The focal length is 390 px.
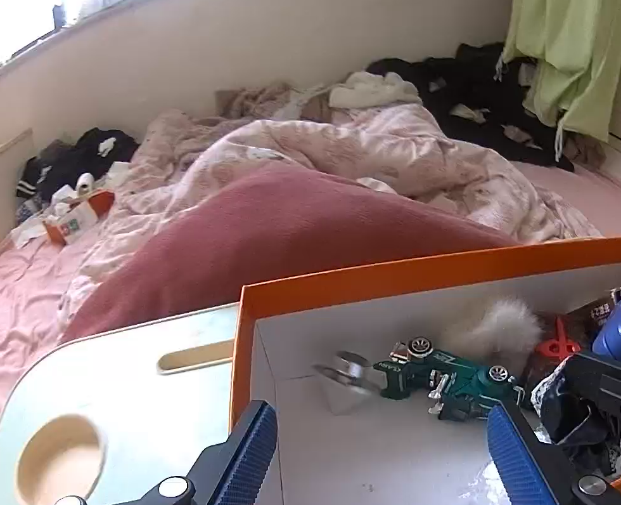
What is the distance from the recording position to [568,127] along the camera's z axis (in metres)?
0.740

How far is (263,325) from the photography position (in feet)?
0.631

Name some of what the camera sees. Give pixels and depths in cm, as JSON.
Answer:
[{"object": "mint lap table", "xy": [128, 392], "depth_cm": 21.9}, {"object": "orange box", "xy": [509, 259], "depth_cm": 18.1}]

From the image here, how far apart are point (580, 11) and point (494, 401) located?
962mm

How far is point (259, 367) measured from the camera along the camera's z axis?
0.178 m

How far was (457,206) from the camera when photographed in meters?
0.632

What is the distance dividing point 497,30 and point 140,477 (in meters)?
1.481

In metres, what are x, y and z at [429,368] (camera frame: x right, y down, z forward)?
(0.056, 0.055, 0.173)

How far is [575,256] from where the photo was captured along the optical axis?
0.182 m

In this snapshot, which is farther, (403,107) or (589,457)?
(403,107)

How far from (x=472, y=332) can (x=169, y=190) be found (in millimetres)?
786

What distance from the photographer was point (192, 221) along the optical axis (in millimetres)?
341

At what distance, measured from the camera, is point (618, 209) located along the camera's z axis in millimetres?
657

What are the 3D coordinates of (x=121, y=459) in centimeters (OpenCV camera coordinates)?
(-10.9, 10.6, 17.5)

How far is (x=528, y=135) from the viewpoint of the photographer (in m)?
0.979

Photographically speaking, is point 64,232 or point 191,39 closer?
point 64,232

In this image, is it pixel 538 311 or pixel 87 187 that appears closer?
pixel 538 311

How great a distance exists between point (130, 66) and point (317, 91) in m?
0.643
